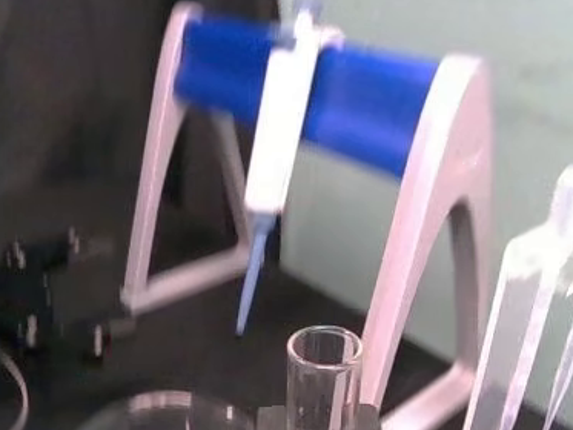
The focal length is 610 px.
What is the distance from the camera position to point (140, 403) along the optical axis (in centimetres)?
30.8

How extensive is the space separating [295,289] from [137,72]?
1.398 feet

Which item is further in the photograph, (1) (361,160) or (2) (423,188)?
(1) (361,160)

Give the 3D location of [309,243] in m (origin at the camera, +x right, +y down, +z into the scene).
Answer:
(0.040, 0.051, 1.077)

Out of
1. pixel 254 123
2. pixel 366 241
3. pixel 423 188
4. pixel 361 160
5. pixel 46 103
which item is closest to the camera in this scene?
pixel 423 188

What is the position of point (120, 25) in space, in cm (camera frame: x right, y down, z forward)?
(-22.6, -25.8, 82.4)

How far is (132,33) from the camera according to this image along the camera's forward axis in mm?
839

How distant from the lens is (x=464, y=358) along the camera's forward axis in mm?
479

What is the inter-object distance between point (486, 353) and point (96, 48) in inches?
26.21

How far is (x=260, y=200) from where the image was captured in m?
0.41

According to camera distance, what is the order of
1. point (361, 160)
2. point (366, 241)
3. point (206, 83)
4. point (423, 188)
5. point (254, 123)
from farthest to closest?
point (366, 241) > point (206, 83) > point (254, 123) > point (361, 160) > point (423, 188)

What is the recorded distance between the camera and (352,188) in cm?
96.0

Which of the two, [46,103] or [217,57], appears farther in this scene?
[46,103]

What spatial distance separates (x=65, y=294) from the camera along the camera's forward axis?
604 millimetres

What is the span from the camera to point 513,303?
1.121 feet

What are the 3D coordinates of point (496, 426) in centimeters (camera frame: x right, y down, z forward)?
(14.0, 14.1, 40.1)

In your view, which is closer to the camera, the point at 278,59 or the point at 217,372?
the point at 278,59

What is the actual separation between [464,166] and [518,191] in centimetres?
43.9

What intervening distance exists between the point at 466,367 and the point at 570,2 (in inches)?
16.47

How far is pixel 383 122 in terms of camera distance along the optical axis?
1.219ft

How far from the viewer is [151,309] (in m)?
0.59

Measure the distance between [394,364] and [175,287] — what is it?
23.0 centimetres

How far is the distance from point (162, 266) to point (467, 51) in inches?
17.80
